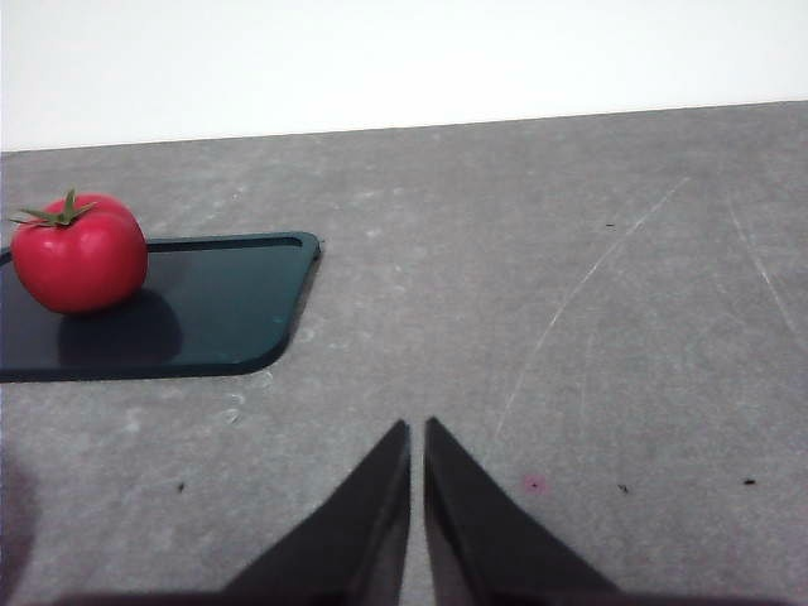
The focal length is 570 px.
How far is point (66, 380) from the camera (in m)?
0.330
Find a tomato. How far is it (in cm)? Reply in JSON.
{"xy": [80, 250], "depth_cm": 34.4}
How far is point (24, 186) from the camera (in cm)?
61.3
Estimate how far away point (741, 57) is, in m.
0.644
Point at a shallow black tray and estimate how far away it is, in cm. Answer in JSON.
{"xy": [229, 317], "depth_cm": 36.5}
